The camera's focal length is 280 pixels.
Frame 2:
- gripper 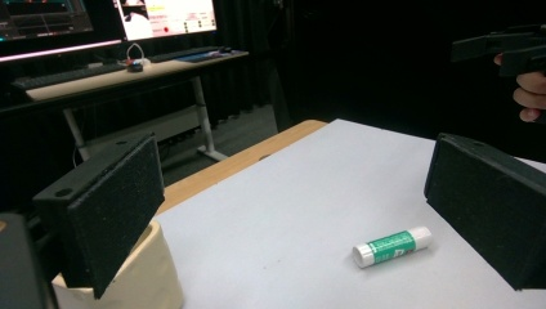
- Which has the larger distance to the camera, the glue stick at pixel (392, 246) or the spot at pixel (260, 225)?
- The spot at pixel (260, 225).
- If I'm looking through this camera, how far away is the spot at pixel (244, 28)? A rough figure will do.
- 96 inches.
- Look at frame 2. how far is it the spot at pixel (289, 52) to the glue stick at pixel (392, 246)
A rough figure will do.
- 53 inches.
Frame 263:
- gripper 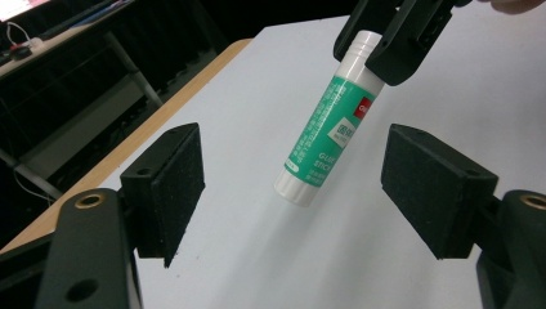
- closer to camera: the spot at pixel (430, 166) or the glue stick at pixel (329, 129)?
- The spot at pixel (430, 166).
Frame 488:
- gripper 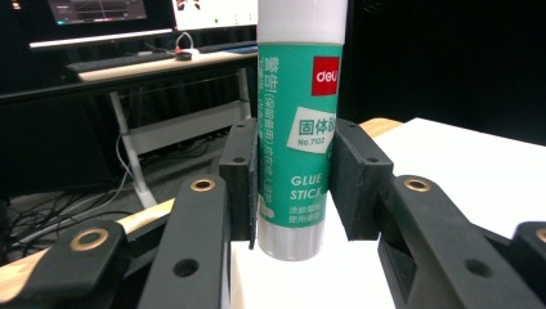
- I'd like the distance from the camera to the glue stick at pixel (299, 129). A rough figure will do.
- 3 inches.
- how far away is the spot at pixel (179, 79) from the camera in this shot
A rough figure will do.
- 40 inches.
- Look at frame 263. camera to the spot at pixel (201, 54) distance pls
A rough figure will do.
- 98 inches.
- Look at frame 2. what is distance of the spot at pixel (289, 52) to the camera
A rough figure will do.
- 59 inches.
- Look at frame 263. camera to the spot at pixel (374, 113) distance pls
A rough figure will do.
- 11 inches.
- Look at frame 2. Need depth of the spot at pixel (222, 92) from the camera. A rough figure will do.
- 97 inches.
